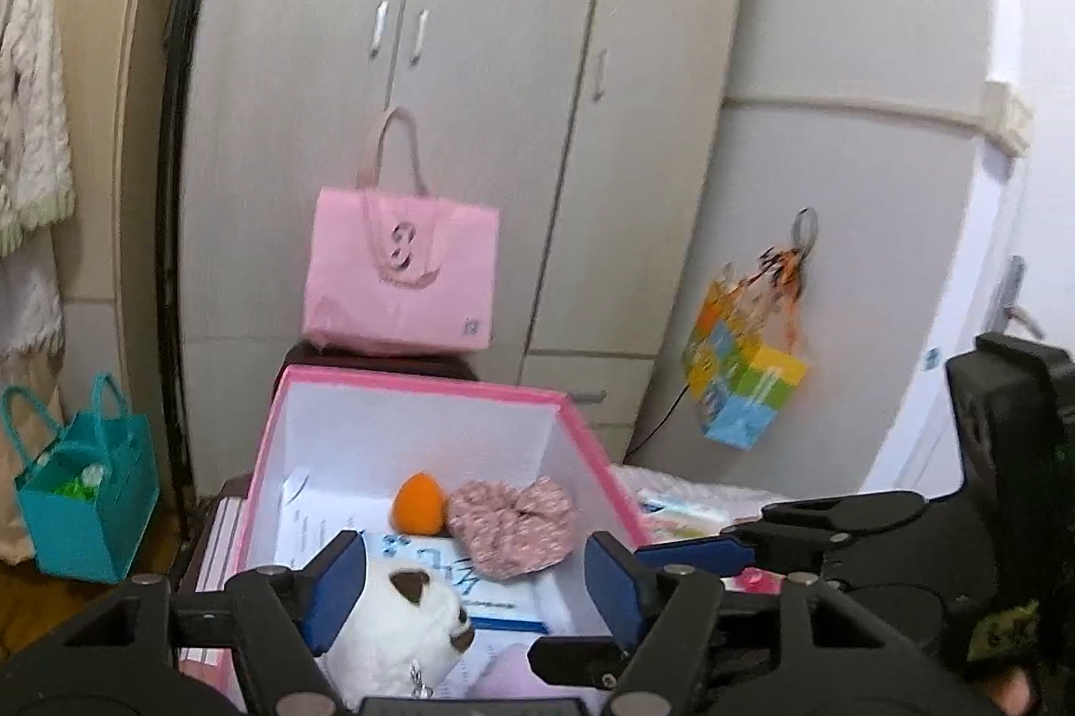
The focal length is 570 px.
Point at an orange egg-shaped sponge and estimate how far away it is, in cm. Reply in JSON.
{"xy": [419, 504], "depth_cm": 39.2}
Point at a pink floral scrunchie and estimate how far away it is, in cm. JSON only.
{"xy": [511, 525], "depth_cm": 36.2}
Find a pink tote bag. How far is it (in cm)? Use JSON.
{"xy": [402, 275], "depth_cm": 93.8}
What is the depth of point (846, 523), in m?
0.182
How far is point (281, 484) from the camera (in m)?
0.398
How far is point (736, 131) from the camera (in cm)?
105.7
